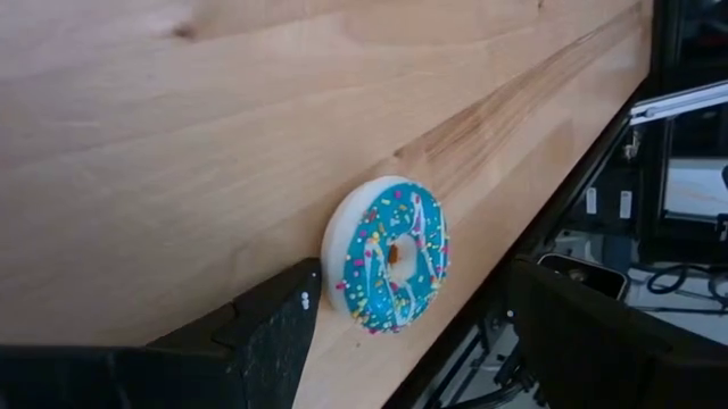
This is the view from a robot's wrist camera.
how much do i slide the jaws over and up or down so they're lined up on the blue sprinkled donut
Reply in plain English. Adjust 5mm left and 7mm up.
